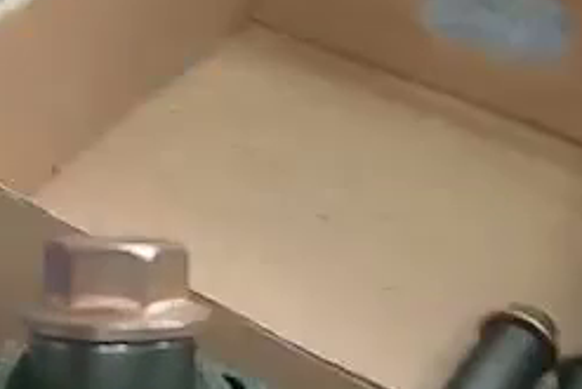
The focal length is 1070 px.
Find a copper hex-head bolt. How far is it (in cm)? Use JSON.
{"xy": [109, 288], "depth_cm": 11.5}
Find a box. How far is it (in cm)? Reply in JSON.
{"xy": [401, 116], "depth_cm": 35.0}
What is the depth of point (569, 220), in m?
0.32
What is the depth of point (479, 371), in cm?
24.7
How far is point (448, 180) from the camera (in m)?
0.33
